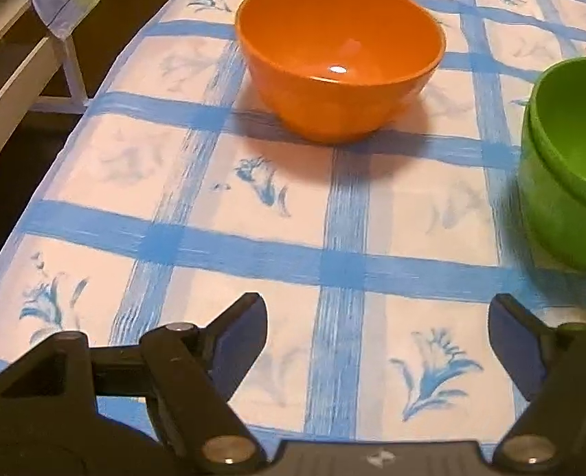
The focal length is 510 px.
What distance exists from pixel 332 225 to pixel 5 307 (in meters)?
0.214

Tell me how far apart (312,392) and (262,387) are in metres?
0.026

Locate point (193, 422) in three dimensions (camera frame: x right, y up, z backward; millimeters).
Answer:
(-15, -27, -72)

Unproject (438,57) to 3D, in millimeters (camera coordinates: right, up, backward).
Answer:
(94, 118, -311)

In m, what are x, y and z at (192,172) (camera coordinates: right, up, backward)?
(-0.069, 0.043, -0.345)

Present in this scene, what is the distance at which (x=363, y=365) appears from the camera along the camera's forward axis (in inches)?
10.56

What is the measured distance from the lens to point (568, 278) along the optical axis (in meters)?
0.298

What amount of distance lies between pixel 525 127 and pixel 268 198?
6.60 inches

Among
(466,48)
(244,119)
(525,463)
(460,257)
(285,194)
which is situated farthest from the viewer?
(466,48)

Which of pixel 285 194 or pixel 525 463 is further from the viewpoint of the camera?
pixel 285 194

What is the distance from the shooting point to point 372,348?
274mm

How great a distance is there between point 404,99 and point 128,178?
19.4cm

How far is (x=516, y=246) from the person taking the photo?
1.030ft

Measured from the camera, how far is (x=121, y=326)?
276 millimetres

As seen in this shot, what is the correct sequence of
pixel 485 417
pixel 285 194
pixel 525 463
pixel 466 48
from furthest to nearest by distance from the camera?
pixel 466 48 → pixel 285 194 → pixel 485 417 → pixel 525 463

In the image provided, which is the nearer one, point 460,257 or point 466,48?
point 460,257

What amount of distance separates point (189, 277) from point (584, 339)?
0.240 m

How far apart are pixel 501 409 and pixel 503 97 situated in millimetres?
273

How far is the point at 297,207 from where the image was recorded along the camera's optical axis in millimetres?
331

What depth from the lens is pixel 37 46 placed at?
801 millimetres

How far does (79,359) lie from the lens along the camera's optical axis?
0.294 feet

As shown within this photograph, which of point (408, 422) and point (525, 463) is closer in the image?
point (525, 463)

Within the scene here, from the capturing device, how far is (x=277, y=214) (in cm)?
32.6
